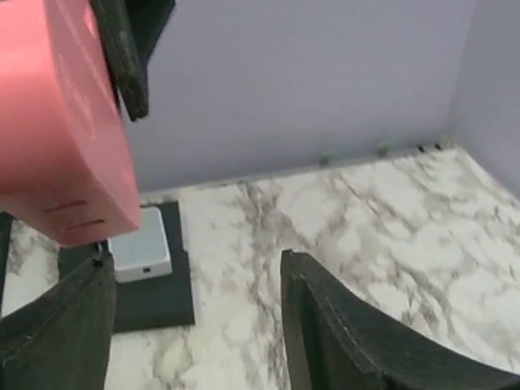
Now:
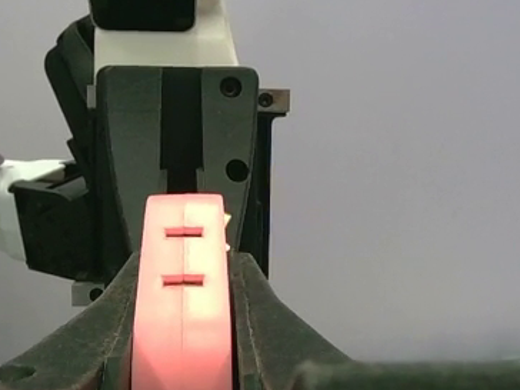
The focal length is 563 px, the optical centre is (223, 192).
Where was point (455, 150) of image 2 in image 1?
out of view
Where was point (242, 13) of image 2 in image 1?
out of view
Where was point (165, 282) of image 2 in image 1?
moved
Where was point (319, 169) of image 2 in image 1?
out of view
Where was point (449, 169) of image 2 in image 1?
out of view
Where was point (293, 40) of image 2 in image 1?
out of view
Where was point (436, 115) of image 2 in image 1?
out of view
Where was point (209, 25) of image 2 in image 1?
out of view
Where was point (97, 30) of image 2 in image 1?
moved
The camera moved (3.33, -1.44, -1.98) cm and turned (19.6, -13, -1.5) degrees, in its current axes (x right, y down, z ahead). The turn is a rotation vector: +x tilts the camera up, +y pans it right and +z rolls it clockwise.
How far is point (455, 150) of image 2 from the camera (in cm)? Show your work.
In image 1: out of view, so can't triangulate
Depth ≈ 76.0 cm
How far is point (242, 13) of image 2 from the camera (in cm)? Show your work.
In image 1: out of view, so can't triangulate
Depth ≈ 70.3 cm
